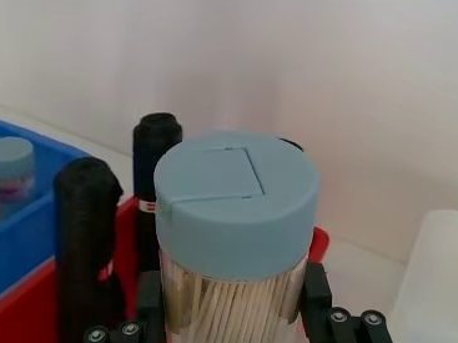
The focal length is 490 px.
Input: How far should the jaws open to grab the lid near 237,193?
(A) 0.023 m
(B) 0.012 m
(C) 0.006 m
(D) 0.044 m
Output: D
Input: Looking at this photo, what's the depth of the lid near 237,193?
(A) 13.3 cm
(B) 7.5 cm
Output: A
